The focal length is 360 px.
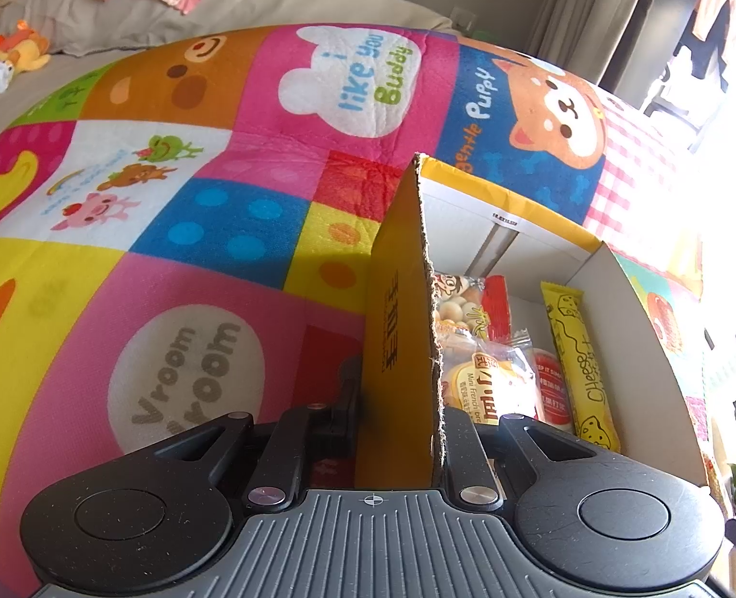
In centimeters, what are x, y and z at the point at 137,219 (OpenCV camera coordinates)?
(-15.4, -5.4, 20.0)

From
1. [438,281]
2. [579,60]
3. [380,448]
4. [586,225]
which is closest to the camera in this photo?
[380,448]

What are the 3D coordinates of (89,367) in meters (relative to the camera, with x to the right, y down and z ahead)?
(-0.128, 0.031, 0.126)

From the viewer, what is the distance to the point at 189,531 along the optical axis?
0.150 ft

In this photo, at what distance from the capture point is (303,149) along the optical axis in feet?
1.034

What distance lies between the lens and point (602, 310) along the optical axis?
209 mm

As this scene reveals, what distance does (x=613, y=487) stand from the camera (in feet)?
0.169

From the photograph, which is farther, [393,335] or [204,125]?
[204,125]

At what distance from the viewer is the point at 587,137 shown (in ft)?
1.071

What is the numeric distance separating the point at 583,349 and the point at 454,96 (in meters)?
0.264

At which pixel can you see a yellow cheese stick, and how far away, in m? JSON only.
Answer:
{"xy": [578, 362], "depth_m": 0.199}

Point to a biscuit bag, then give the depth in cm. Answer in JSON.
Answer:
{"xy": [458, 300], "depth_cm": 20.6}

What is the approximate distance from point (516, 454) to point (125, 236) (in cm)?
23.3

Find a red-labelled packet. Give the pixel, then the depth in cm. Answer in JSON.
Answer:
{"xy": [554, 391], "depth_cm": 19.0}

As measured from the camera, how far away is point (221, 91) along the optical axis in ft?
0.940

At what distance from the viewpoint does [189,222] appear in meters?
0.208

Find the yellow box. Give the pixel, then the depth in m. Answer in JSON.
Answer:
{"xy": [395, 324], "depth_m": 0.127}

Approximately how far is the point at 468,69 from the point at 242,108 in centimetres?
23.1

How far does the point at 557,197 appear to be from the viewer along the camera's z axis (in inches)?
13.81

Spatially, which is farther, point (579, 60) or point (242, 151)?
point (579, 60)
